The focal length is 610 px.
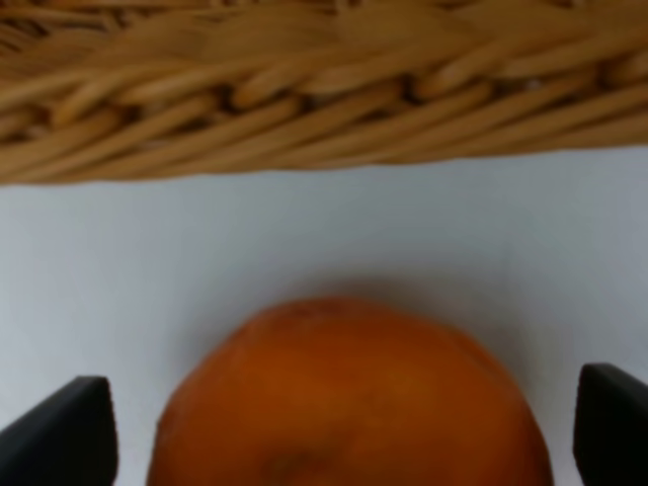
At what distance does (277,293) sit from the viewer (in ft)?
0.525

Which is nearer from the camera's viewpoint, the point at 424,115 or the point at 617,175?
the point at 424,115

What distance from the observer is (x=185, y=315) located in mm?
161

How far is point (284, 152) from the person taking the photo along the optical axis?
0.089 meters

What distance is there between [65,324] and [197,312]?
36 millimetres

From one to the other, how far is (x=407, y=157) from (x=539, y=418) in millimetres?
97

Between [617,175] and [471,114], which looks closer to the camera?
[471,114]

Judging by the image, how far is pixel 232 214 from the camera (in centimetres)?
16.1

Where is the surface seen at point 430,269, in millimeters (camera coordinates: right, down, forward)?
(28, 6, 158)

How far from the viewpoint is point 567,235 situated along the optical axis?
0.156m

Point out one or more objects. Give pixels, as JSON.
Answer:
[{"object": "round orange fruit", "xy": [349, 389]}, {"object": "shallow light orange-tan wicker basket", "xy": [305, 82]}]

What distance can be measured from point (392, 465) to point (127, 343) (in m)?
0.091

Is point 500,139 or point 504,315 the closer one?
point 500,139

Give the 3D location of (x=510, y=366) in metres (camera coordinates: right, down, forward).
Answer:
(0.048, 0.030, 0.156)

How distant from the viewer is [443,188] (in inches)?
6.22

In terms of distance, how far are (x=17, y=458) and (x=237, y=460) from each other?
0.106 feet

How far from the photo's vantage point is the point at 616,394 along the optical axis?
4.03 inches

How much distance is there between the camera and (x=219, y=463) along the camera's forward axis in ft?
0.331
